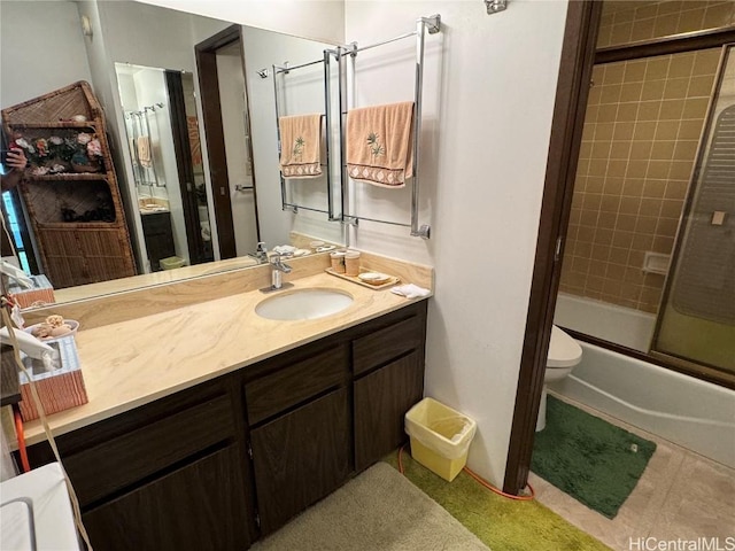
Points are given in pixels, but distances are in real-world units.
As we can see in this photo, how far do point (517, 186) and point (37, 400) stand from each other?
4.42 ft

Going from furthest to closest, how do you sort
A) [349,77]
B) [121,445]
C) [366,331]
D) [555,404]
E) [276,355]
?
[555,404] → [349,77] → [366,331] → [276,355] → [121,445]

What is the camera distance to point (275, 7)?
1479mm

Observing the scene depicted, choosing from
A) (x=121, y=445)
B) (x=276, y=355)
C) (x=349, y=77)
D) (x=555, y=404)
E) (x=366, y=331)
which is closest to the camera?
(x=121, y=445)

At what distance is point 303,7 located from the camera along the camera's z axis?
1.53 metres

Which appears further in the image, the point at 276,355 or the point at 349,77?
the point at 349,77

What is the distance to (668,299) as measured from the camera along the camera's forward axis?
7.54 ft

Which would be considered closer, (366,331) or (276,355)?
(276,355)

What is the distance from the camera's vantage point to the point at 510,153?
4.11 ft

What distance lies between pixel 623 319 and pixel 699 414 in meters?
0.90

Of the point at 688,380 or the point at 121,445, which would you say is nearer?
the point at 121,445

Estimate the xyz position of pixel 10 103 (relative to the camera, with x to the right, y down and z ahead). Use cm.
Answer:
(-99, -48, 104)

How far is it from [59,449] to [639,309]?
303 centimetres

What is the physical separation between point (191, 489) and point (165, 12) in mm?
1512

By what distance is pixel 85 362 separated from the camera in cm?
106

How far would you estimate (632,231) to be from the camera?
97.6 inches

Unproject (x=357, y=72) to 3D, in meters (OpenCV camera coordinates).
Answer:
(-0.04, -0.88, 1.64)

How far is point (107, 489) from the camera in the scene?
3.02 feet

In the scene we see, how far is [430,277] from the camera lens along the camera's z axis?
5.23 ft

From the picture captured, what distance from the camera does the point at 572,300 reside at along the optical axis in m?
2.80

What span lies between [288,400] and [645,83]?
2.73m

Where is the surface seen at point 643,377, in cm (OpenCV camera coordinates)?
(145, 54, 198)

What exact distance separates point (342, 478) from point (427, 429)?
399 mm
